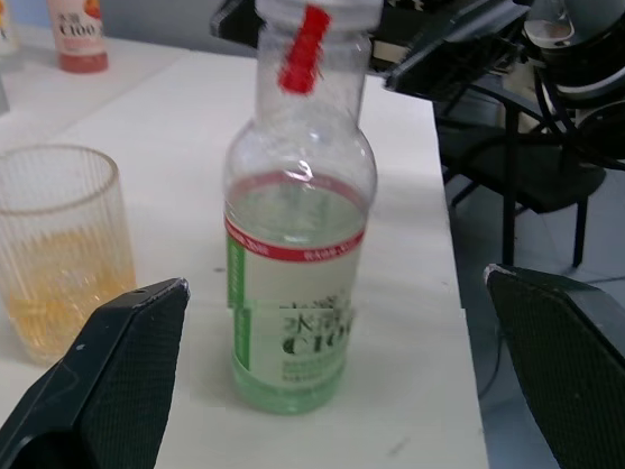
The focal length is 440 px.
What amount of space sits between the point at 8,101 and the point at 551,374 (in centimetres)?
58.6

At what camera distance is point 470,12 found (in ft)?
0.477

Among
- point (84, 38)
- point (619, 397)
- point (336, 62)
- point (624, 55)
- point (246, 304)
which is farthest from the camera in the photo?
point (84, 38)

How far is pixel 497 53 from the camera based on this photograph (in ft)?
0.527

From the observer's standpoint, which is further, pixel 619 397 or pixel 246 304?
pixel 246 304

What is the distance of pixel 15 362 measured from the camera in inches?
8.77

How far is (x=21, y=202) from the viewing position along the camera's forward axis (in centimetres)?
21.9

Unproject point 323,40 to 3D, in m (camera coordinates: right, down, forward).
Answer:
(0.003, -0.059, 0.136)

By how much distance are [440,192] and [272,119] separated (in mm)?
294

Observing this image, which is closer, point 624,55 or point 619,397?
point 619,397

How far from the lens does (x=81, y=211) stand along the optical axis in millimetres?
190

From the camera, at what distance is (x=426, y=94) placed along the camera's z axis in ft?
0.536

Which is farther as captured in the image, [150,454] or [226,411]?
[226,411]

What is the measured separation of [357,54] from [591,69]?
0.763 feet

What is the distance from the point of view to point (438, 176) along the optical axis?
1.452 feet

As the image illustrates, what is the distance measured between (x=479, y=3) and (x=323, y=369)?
155 millimetres

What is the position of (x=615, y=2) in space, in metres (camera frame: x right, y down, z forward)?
(0.180, -0.138, 0.269)

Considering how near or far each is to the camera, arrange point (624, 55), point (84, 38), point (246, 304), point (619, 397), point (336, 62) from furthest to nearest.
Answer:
point (84, 38) > point (624, 55) > point (246, 304) > point (336, 62) > point (619, 397)

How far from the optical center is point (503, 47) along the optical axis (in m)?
0.160

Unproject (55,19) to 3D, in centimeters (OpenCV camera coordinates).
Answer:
(-32.4, -27.1, 54.6)

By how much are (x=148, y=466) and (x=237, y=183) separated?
0.107m

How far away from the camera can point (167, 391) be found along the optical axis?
0.082 m

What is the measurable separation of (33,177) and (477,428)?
0.260 m
